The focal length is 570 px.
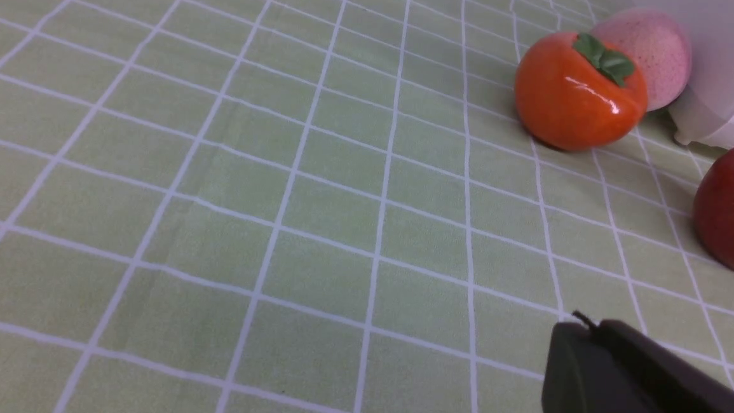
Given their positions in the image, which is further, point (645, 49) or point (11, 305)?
point (645, 49)

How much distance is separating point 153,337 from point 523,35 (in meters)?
0.403

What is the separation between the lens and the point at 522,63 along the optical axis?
360 mm

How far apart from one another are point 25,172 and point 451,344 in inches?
7.20

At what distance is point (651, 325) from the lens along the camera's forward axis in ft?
0.945

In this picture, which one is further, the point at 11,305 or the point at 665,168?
the point at 665,168

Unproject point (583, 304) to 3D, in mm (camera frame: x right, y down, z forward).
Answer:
(106, 48, 282)

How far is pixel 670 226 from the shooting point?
0.360 metres

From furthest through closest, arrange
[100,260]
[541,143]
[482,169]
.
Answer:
[541,143]
[482,169]
[100,260]

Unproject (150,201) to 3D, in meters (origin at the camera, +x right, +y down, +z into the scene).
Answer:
(-0.089, -0.002, 0.236)

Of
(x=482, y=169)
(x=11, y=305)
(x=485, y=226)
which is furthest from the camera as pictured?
(x=482, y=169)

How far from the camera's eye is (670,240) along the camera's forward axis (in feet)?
1.143

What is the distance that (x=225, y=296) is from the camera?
0.217 meters

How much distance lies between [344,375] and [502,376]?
0.069m

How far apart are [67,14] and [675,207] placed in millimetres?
380

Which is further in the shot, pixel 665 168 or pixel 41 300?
pixel 665 168

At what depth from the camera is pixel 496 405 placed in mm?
224

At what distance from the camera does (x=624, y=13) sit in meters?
0.408

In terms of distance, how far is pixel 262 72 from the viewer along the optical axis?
32.8 cm

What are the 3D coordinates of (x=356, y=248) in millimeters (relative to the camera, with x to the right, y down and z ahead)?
(-5, 19, 256)

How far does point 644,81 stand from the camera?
37.0cm

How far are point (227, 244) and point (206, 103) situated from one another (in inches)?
3.62

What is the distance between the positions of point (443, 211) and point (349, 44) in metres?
0.150
